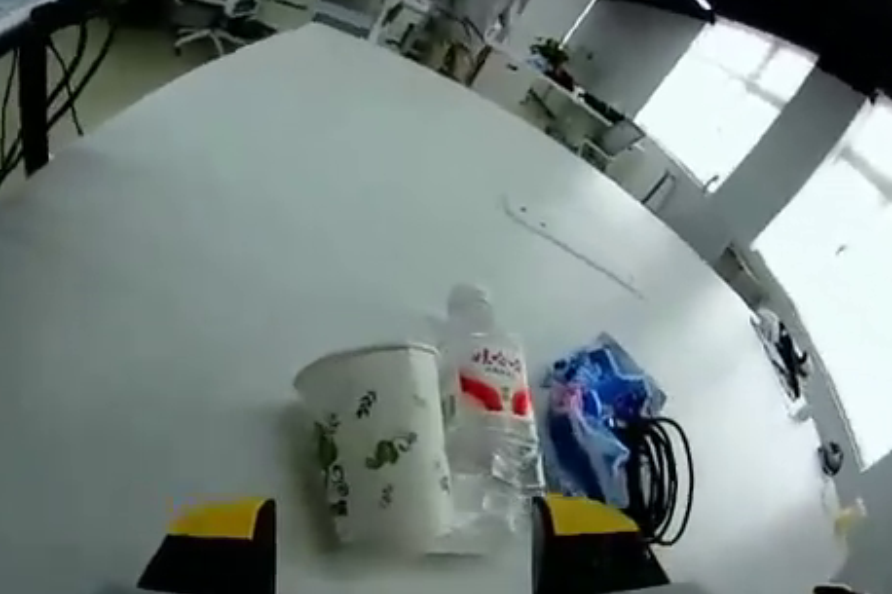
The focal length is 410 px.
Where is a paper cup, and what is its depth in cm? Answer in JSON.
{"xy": [372, 398], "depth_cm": 16.8}
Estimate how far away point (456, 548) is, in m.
0.203
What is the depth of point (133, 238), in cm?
22.8
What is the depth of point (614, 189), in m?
0.969
